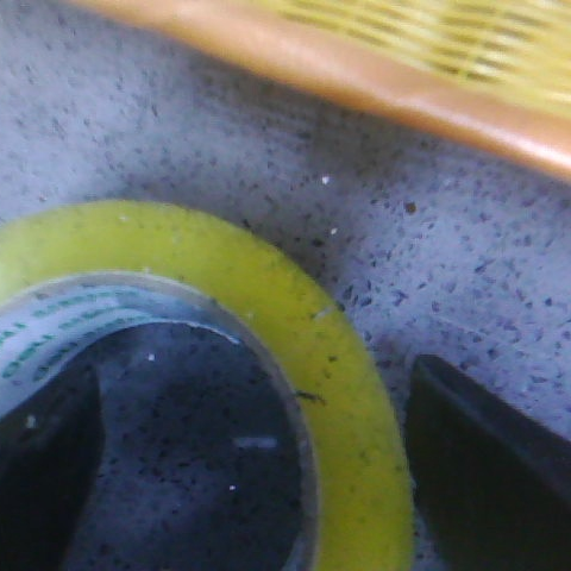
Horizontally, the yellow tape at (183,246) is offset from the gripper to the left.
